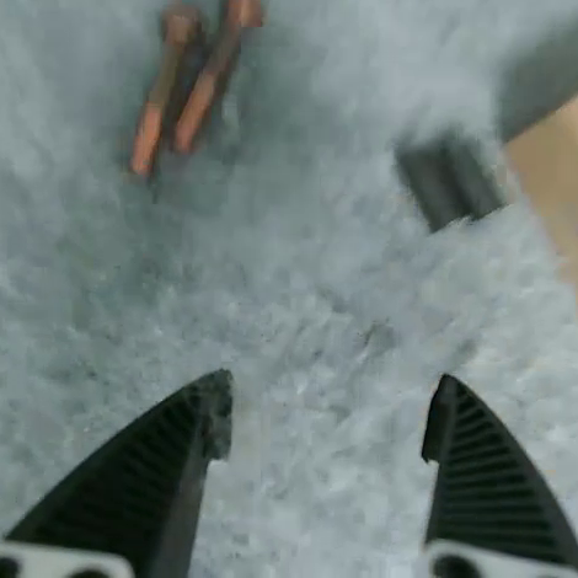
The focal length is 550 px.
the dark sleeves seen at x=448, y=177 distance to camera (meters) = 0.234
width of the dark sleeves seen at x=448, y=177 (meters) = 0.030
